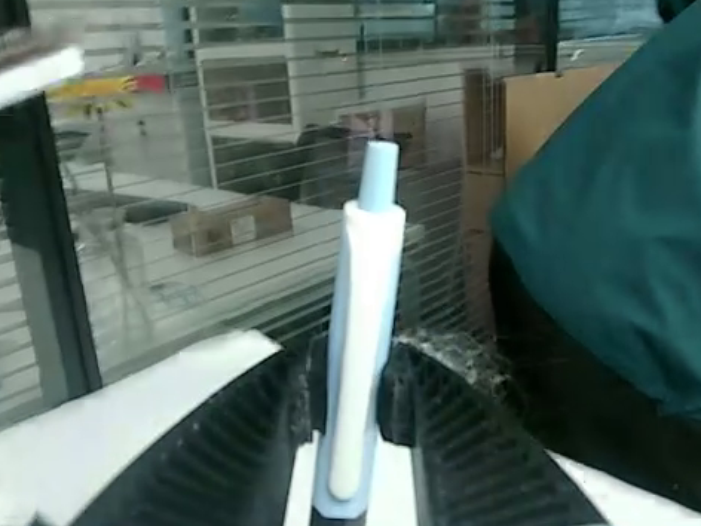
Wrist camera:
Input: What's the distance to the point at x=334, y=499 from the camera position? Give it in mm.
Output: About 138 mm from the camera.
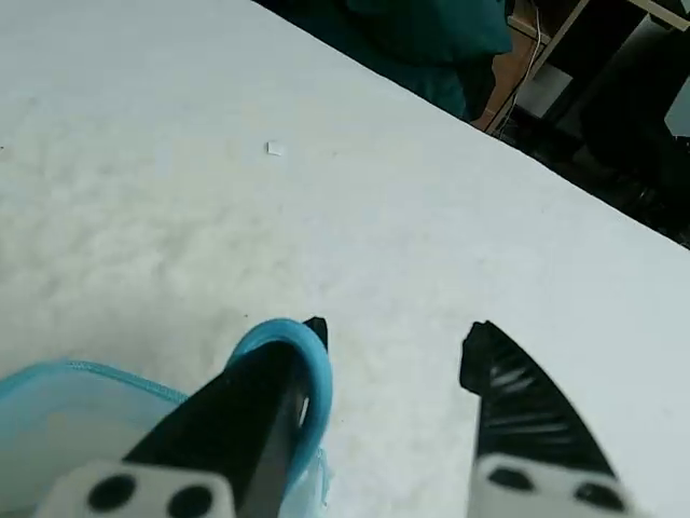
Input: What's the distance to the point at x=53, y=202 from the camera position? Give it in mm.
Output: About 264 mm from the camera.
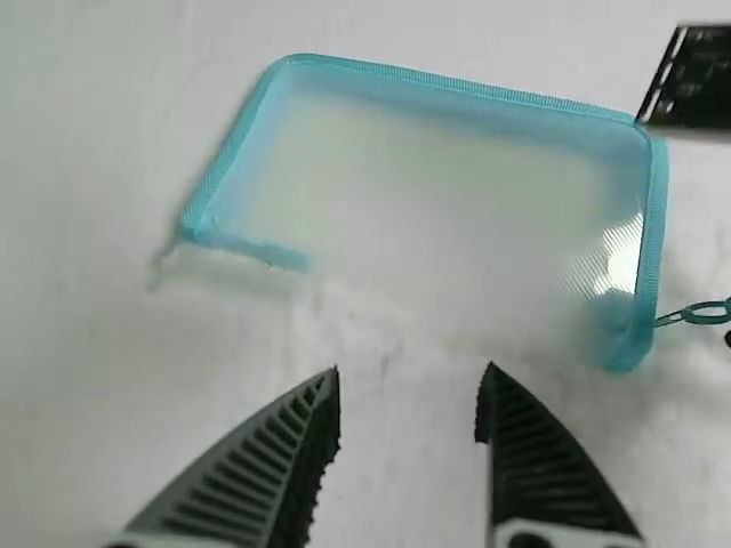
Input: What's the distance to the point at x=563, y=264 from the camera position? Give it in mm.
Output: About 244 mm from the camera.
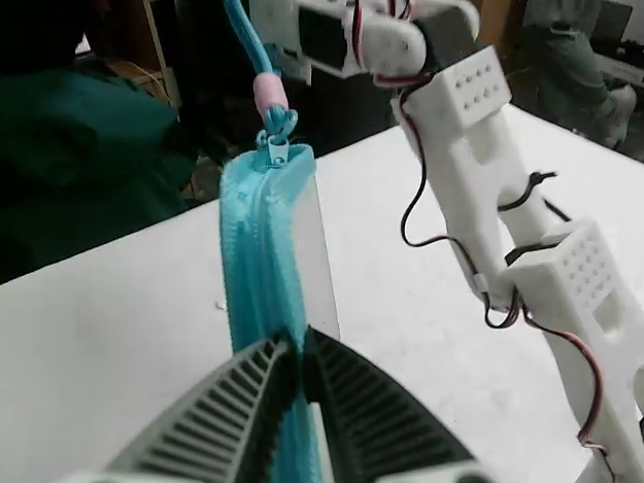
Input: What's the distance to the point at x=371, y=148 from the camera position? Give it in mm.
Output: About 644 mm from the camera.
